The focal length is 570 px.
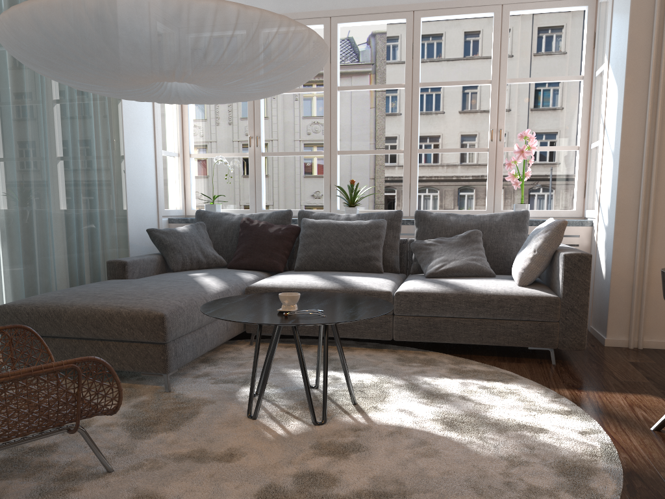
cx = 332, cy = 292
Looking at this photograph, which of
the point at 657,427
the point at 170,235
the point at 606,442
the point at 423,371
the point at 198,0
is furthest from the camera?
the point at 170,235

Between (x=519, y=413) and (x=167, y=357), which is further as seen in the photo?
(x=167, y=357)

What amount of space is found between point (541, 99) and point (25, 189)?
185ft

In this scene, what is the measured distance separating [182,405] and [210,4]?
166 cm

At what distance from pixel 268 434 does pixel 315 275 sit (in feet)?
5.95

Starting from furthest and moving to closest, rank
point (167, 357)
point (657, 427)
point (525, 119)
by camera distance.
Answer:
point (525, 119) → point (167, 357) → point (657, 427)

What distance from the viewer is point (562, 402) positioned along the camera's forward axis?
2652 millimetres

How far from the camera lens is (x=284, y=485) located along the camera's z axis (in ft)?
6.10

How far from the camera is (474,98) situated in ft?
182

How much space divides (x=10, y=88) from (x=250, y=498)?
279 centimetres

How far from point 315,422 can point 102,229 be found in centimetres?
256

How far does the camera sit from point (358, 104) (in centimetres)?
5886

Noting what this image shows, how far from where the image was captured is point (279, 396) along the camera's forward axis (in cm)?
273

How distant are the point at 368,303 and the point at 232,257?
204 centimetres

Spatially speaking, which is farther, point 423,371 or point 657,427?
point 423,371

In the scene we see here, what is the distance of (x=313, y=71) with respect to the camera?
2.73 metres

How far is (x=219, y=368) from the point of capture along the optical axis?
320 cm

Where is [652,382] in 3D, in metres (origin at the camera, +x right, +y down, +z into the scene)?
(1.67, 0.47, 3.00)

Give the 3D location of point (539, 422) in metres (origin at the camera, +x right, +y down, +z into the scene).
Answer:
(0.87, 0.54, 2.40)

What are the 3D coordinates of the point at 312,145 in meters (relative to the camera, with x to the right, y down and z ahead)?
(-2.18, -15.69, 61.11)

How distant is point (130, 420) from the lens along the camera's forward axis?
242 centimetres

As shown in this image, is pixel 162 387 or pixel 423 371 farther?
pixel 423 371

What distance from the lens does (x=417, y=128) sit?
4.76 m
